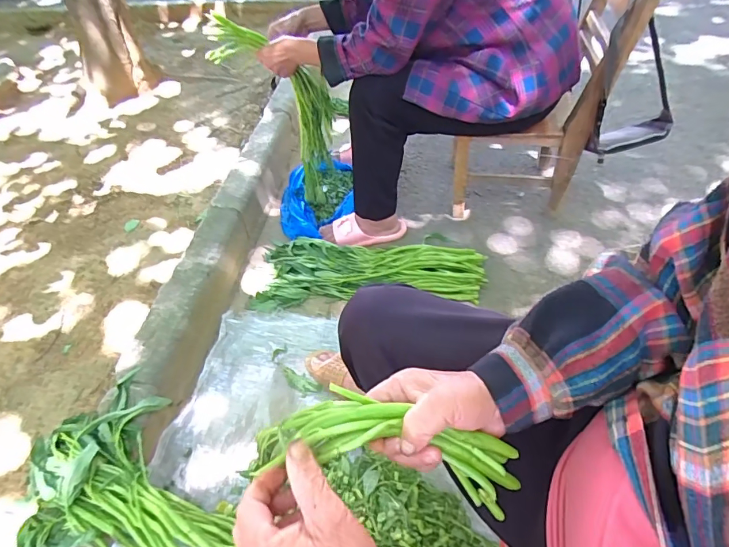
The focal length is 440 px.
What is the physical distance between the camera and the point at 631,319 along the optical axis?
32.0cm

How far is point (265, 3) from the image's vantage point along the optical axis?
2.232m

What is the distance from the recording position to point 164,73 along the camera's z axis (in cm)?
193.4

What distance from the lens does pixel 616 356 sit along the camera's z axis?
0.320 metres

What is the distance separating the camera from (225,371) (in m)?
0.959

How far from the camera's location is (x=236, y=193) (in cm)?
118.8

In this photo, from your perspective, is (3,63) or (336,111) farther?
(3,63)

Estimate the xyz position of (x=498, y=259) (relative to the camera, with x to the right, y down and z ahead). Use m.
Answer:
(0.345, -0.036, 1.120)

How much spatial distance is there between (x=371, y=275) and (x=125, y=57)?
1479 mm

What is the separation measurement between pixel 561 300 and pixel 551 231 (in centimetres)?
90.8

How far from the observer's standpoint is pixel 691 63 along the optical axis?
1.802m

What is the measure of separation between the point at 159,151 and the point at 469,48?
1.168m

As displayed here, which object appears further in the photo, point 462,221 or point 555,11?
point 462,221

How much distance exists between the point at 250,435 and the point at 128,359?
28.4cm

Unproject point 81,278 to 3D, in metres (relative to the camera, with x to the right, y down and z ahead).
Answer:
(-0.740, 0.014, 1.140)

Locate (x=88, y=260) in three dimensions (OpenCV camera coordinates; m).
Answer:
(-0.754, -0.035, 1.193)

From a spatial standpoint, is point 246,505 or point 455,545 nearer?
point 246,505

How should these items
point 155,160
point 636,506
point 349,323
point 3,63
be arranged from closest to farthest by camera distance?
point 636,506 → point 349,323 → point 155,160 → point 3,63

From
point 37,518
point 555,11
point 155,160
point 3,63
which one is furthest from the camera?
point 3,63

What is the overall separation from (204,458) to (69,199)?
1053mm

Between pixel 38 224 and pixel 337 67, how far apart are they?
3.577 ft

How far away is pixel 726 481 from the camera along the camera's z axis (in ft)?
0.677

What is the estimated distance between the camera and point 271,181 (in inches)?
53.37
